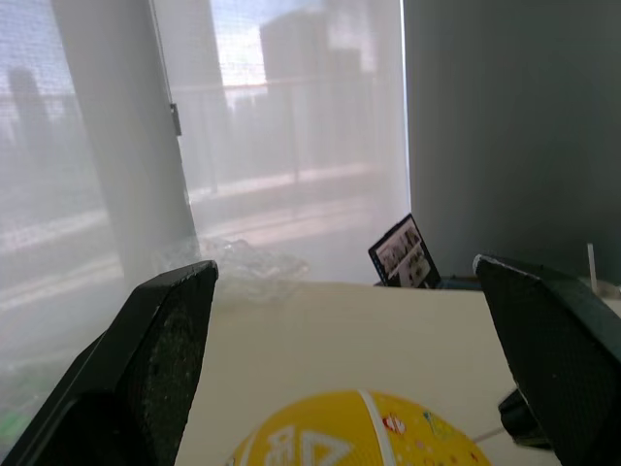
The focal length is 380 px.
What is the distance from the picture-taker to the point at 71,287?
0.638m

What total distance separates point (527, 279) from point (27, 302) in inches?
27.47

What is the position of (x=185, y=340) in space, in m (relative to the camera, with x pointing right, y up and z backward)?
(-0.026, -0.022, -0.077)

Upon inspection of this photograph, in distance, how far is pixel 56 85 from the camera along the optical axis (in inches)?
24.57

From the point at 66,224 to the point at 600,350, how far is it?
738 mm

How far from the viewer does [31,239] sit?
0.584 metres

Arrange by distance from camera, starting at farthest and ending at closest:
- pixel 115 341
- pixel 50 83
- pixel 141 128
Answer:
pixel 141 128
pixel 50 83
pixel 115 341

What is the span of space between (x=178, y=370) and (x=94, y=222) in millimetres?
713

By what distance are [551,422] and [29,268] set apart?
0.701 metres

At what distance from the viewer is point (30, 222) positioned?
58.4cm

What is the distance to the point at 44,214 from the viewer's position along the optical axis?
0.603m

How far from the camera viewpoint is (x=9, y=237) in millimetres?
556

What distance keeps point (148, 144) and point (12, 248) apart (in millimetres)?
338

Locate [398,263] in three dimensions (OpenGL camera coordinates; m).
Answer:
(0.222, -0.079, -0.971)

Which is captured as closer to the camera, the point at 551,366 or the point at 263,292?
the point at 551,366

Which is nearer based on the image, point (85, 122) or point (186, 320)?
point (186, 320)

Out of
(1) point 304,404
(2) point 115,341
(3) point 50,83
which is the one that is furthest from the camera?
(3) point 50,83

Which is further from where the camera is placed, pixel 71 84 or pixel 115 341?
pixel 71 84

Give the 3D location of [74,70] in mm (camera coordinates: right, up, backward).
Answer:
(-416, 284, -654)

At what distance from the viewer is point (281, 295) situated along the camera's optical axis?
2.117ft

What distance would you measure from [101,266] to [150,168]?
0.233m

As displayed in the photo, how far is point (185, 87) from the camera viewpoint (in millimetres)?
912

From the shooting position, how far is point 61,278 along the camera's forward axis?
0.624 m
